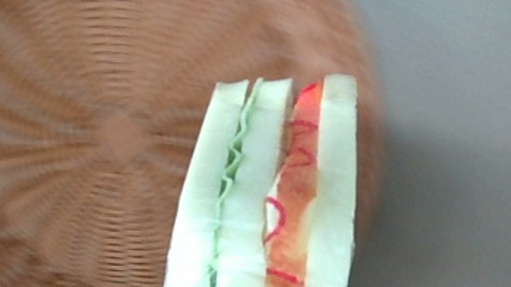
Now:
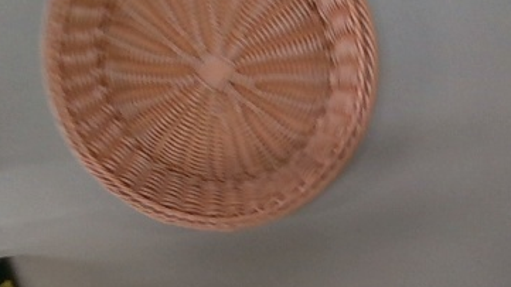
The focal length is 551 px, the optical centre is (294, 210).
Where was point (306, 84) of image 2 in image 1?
hidden
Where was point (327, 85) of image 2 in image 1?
hidden
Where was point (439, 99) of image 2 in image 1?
out of view
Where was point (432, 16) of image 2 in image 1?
[470, 176]
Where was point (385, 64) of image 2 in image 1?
[377, 216]
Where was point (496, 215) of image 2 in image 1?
out of view
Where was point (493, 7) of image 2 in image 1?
out of view
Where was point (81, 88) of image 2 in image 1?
out of view
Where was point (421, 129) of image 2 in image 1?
out of view
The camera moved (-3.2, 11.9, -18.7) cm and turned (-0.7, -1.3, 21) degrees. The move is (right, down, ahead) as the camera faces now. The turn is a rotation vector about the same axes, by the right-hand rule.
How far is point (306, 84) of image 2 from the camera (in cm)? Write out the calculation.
Same point in image 1: hidden, so can't triangulate
Estimated depth ≈ 52.1 cm
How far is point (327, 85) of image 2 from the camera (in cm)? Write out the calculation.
Same point in image 1: hidden, so can't triangulate
Estimated depth ≈ 51.8 cm
